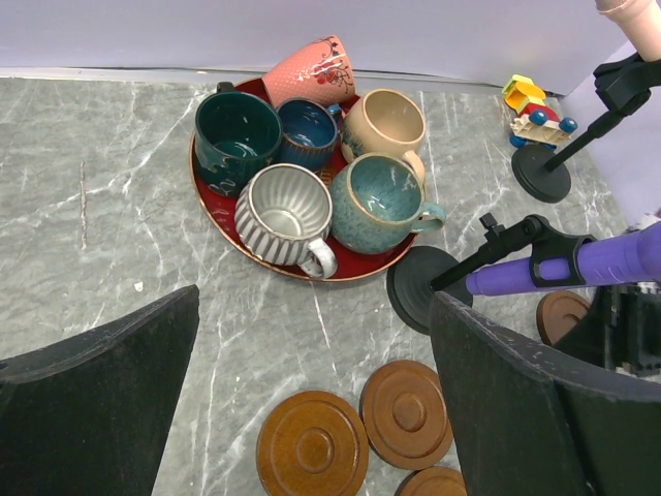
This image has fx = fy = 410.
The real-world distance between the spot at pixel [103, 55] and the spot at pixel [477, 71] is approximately 600 mm.
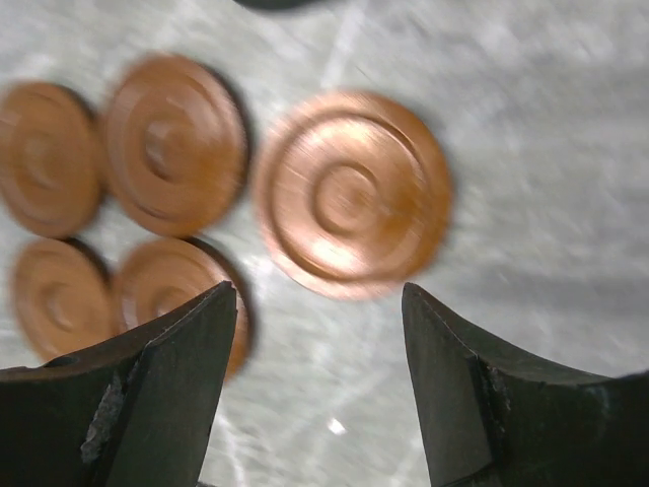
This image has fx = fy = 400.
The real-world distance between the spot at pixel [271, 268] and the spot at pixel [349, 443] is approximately 121 mm.
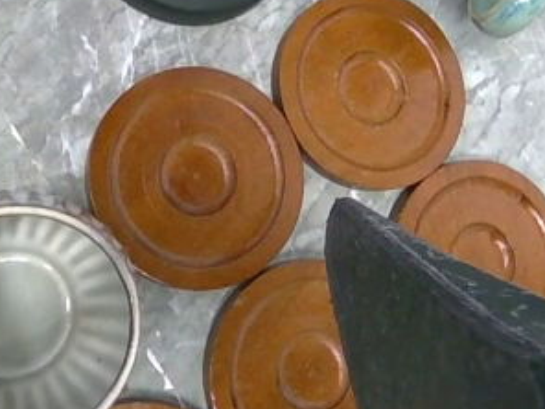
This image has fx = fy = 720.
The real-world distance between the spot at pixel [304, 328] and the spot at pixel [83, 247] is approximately 123 mm.
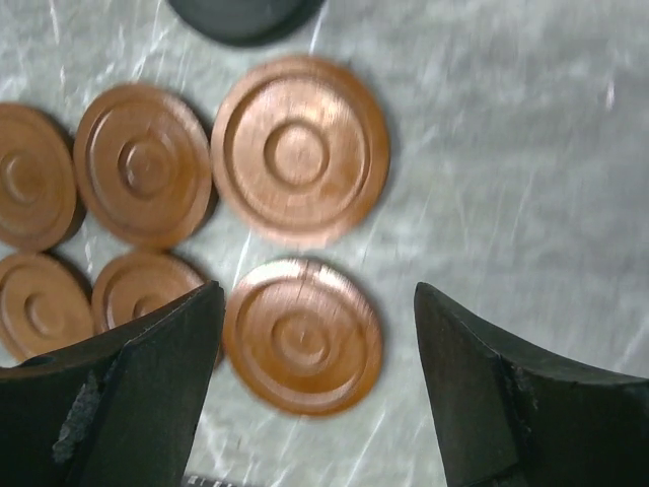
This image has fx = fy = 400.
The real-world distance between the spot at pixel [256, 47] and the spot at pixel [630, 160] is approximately 212 mm.
